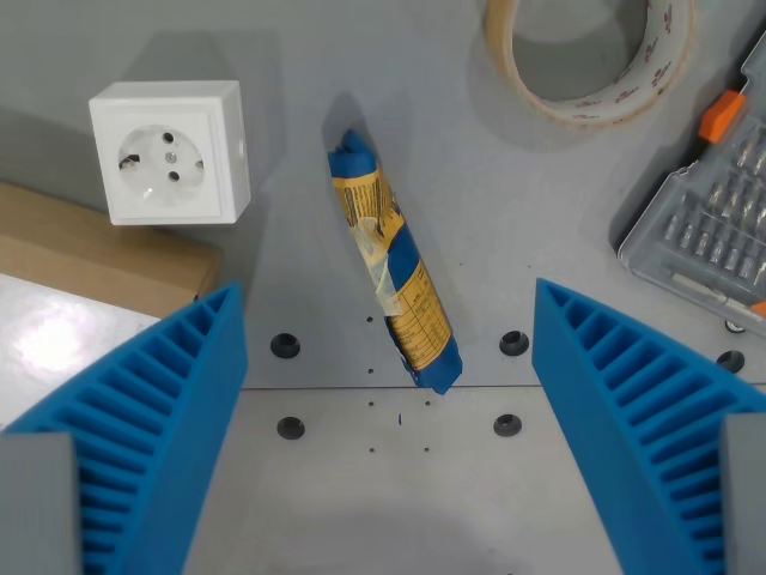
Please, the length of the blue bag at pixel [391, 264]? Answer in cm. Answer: I make the blue bag at pixel [391, 264] about 15.1 cm.
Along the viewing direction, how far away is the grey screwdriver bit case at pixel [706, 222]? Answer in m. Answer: I'd say 0.391 m.
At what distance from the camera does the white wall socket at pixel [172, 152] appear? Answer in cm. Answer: That's 35.9 cm.
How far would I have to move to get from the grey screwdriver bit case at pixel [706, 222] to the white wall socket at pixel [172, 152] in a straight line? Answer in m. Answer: ~0.281 m
